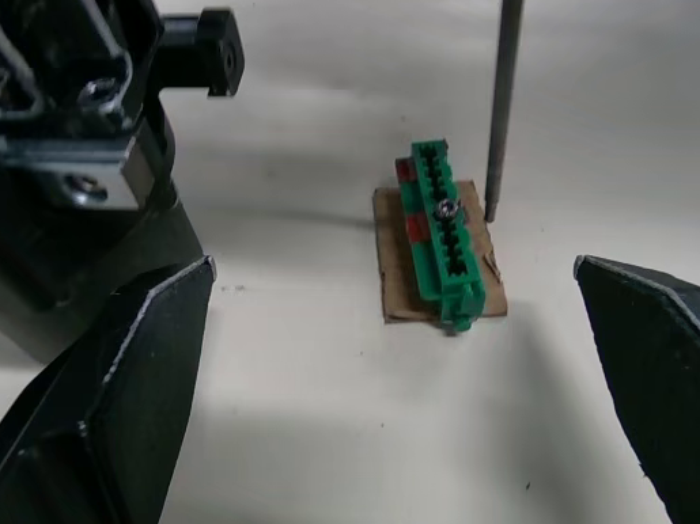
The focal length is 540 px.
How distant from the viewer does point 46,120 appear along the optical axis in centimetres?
6.8

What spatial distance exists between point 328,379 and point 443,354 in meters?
0.024

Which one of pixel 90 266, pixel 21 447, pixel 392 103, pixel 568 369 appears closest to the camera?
pixel 21 447

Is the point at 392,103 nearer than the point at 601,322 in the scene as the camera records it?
No

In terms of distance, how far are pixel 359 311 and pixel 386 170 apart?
4.2cm

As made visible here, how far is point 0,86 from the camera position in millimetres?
69

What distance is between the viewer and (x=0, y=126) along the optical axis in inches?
2.71

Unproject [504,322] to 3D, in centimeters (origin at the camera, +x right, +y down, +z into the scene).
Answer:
(3.2, 1.3, 11.3)

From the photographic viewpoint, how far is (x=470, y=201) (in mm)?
131

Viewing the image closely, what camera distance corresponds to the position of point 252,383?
10.9 centimetres

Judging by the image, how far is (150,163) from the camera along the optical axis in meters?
0.076

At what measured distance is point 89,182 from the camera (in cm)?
7.1

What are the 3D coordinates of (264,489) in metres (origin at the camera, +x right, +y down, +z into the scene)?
(-0.015, 0.040, 0.097)

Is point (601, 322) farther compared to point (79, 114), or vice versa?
point (601, 322)

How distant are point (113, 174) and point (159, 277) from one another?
21mm

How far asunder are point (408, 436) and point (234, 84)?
0.236 ft

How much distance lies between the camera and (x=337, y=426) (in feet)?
0.338
